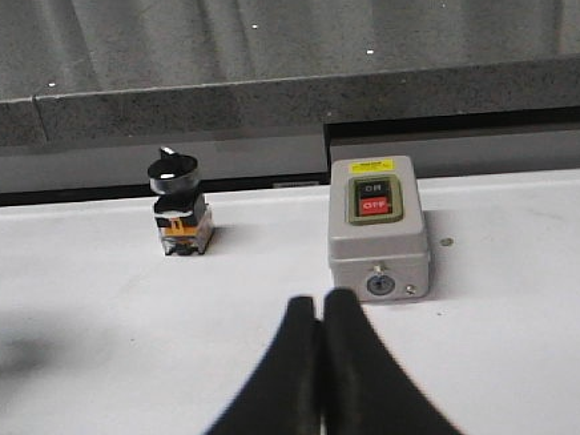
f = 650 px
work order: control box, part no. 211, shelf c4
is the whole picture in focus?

no, the dark shape at the bottom middle is blurry, while the things on the white surface are fairly clear.

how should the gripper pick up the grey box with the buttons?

grip it by the sides of its grey housing and keep off the buttons on its face.

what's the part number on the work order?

the part number is 211.

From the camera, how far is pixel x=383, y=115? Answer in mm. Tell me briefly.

Roughly 487 millimeters from the viewpoint.

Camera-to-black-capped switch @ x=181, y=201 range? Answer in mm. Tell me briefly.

The depth is 450 millimeters.

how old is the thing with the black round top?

i can't tell its age from a photo.

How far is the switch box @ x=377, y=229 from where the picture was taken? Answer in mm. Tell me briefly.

Estimated at 378 millimeters.

